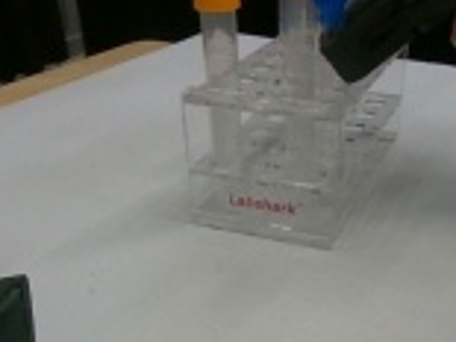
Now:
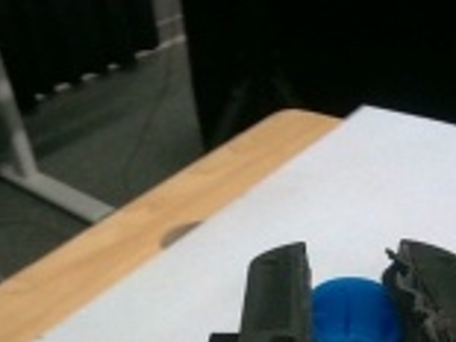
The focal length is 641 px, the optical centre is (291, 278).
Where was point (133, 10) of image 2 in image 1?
[40, 20]
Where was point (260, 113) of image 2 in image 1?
hidden
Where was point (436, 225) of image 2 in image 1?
hidden
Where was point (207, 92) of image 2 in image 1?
hidden
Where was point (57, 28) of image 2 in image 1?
out of view
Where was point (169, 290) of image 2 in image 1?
out of view
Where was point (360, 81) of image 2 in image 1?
hidden
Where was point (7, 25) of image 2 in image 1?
out of view
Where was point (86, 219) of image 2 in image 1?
out of view
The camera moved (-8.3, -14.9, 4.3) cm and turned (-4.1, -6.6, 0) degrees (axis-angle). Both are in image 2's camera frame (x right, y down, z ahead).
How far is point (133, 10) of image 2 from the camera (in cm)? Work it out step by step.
In image 1: (40, 20)
Lens distortion: small
Corrected for the turn = (40, 20) rotated by (4.1, 6.6, 0) degrees = (115, -24)
Disparity in y = -24 - 10 = -34 px
Pixels from centre = -24 - 278 = -302 px
Depth = (focal length × move down - pixels from centre × move ahead) / disparity = (641 × (-14.9) - (-302) × 4.3) / (-34) = (-9550.9 - (-1298.6)) / (-34) = -8252.3 / (-34) = 242.7 cm
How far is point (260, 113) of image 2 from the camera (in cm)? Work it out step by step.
In image 1: hidden, so can't triangulate
Depth ≈ 161.0 cm
